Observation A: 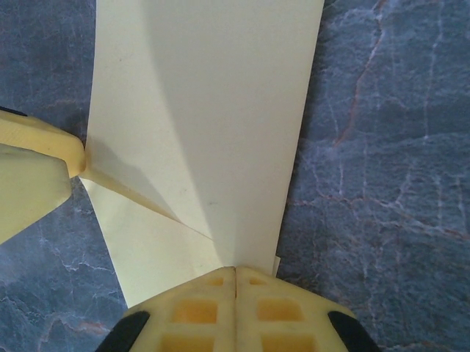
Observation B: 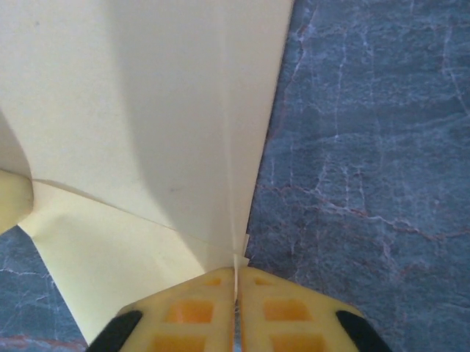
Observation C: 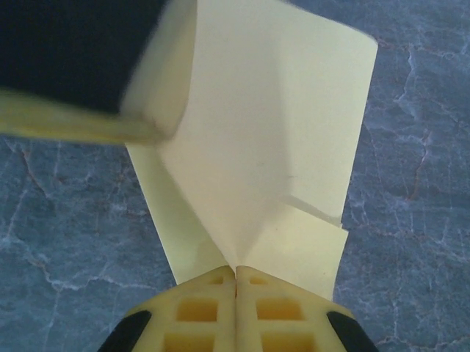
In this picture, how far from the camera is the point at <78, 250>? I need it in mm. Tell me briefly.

103 mm from the camera.

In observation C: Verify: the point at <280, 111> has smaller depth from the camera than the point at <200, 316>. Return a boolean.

False

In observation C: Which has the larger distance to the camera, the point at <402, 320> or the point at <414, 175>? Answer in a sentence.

The point at <414, 175> is farther.

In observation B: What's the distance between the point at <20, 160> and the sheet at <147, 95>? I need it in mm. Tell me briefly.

Best guess: 61 mm.

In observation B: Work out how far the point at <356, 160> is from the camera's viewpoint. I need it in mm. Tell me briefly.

84 mm from the camera.

